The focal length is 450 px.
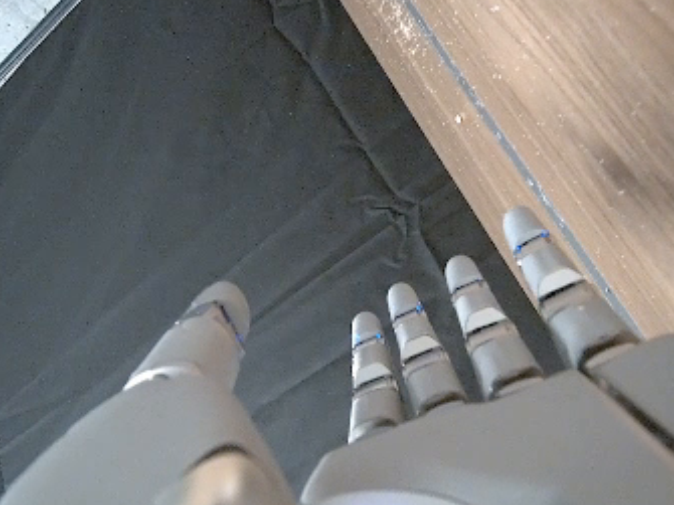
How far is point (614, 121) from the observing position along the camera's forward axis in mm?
165

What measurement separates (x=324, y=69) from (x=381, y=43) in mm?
162

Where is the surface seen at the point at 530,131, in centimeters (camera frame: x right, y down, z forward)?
(10.9, -6.2, 25.0)

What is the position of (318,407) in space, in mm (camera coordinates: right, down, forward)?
(-22, 187, 573)

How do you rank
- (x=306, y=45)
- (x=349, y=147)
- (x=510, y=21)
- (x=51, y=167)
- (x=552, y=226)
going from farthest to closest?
1. (x=51, y=167)
2. (x=306, y=45)
3. (x=349, y=147)
4. (x=552, y=226)
5. (x=510, y=21)

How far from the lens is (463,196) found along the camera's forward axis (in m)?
0.58

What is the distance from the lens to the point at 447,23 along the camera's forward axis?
28.9 cm

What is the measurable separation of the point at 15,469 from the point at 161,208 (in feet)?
1.47

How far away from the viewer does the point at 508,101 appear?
0.847ft

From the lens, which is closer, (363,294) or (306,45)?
(363,294)

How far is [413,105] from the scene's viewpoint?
585 millimetres

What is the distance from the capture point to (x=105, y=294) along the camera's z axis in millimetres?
755

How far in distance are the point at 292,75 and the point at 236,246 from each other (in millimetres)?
264

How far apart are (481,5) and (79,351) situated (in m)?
0.76

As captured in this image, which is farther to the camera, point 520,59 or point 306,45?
point 306,45

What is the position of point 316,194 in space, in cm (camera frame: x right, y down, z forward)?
(-2.7, -7.5, 65.9)

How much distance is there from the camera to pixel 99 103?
886mm

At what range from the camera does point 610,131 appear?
6.68 inches

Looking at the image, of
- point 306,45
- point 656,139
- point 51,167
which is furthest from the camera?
point 51,167

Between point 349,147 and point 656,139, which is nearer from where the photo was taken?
point 656,139

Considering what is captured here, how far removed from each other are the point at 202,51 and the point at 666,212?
807mm

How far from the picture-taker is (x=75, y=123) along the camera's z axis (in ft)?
2.94

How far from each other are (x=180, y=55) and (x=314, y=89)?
0.29m
